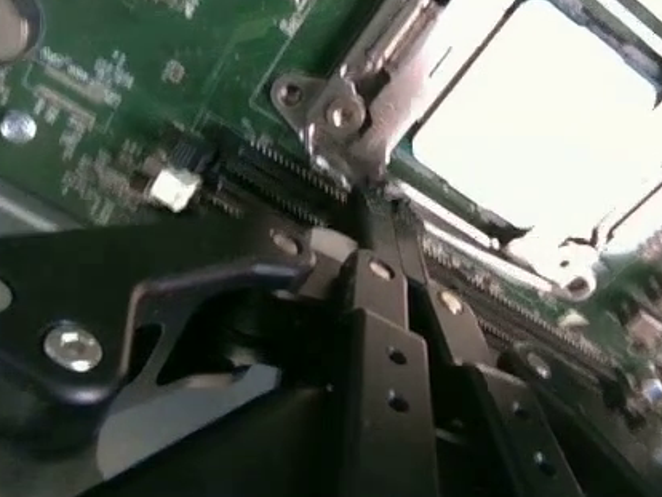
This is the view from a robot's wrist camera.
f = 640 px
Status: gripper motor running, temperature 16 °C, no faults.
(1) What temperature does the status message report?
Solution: The status message reports a temperature of 16 °C.
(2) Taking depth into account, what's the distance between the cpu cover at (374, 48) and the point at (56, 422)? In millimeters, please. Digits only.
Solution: 102
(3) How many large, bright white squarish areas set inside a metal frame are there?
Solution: There is one.
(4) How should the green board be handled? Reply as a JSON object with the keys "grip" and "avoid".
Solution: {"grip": "hold it gently by its edges", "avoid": "pressing on the small parts or bending it"}
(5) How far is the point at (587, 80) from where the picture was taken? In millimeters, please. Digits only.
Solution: 137
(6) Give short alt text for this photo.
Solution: Black gripper over a green circuit board
